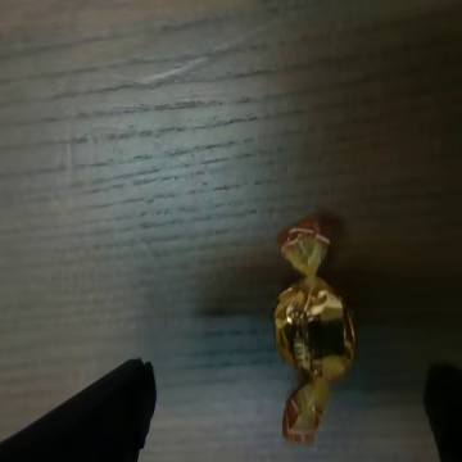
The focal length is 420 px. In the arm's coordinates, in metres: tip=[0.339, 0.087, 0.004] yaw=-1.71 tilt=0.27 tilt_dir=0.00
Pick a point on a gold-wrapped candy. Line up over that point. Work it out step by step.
Gold-wrapped candy: pixel (313, 316)
Where the gripper would land: (297, 356)
Error right in the picture ≈ 0.004 m
Error up in the picture ≈ 0.010 m
Picture right, in the arm's axes = (cos(yaw), sin(yaw)) = (cos(-1.71), sin(-1.71)) = (-0.139, -0.990)
Picture up, in the arm's axes = (-sin(yaw), cos(yaw)) = (0.990, -0.139)
Move = error right × picture right + error up × picture up = 0.004 × (-0.139, -0.990) + 0.010 × (0.990, -0.139) = (0.009, -0.005) m
Goal = tip + move = (0.339, 0.087) + (0.009, -0.005) = (0.348, 0.082) m
Length of the move = √(0.009² + (-0.005)²) = 0.010 m
Lined up already (within 0.02 m)? 0.010 < 0.02, so yes
